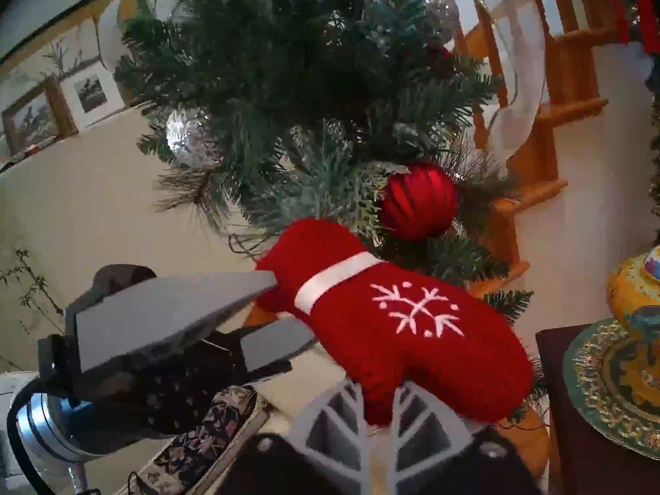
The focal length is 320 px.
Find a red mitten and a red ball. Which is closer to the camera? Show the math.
Red mitten: pixel (390, 323), depth ~ 10.5 cm
Red ball: pixel (422, 197), depth ~ 27.2 cm
Depths: 10.5 < 27.2
Closer to the camera: red mitten
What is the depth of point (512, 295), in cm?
47.4
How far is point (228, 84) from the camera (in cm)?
23.7
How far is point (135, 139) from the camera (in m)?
1.197
